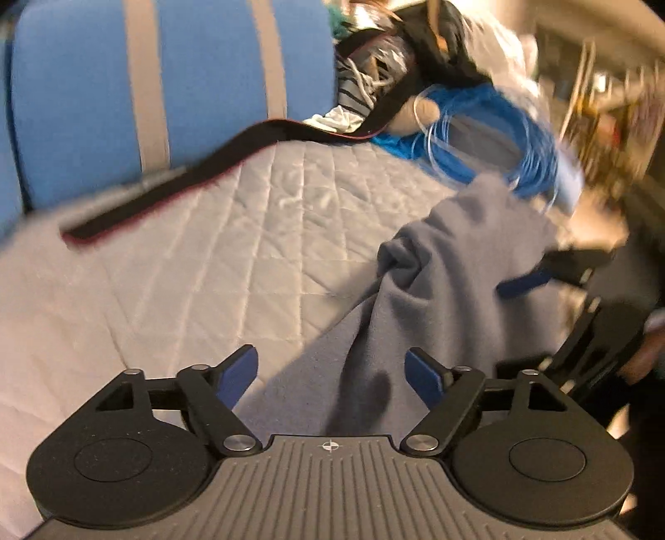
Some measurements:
[INFO] camera proximity point (341, 40) vs point (128, 205): Point (128, 205)
[INFO] point (128, 205) ↔ point (127, 289) distance: 0.137 m
[INFO] direct distance point (341, 40)–point (216, 69): 0.308 m
[INFO] real distance point (158, 50) to point (483, 114): 0.625 m
[INFO] farther from camera (point (127, 289) vs point (158, 50)): Point (158, 50)
[INFO] farther target (point (302, 57), point (483, 114)): Point (483, 114)
[INFO] lens-to-point (216, 69) distance: 0.355 m
